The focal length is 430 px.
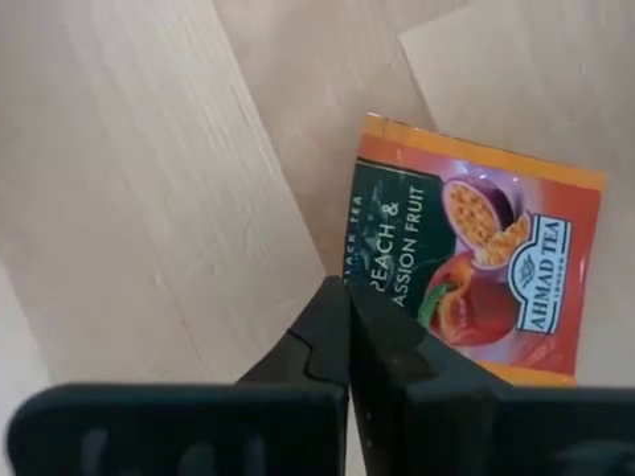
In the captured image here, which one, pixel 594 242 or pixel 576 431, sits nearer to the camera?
pixel 576 431

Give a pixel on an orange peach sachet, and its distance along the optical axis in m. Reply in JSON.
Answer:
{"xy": [480, 269], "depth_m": 0.123}

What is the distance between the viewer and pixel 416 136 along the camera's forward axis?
120 mm

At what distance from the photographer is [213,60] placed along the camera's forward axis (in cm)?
13.1

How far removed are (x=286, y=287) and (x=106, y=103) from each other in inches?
3.14

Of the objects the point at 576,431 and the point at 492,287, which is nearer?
the point at 576,431

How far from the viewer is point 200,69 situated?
0.429 ft

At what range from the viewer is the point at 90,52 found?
0.130 meters

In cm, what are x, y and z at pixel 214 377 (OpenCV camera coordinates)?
(-3.2, 4.3, 13.1)

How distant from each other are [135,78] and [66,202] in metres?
0.044

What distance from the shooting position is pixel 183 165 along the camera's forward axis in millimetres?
131

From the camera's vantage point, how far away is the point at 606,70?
0.436 feet

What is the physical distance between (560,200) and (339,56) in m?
0.078

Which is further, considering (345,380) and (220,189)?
(220,189)

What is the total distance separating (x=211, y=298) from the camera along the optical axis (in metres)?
0.131

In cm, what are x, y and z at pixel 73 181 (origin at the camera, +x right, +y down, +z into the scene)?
(-7.6, -1.7, 13.0)

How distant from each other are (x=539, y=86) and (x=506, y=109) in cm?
1.2

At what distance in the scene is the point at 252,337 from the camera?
0.131 meters
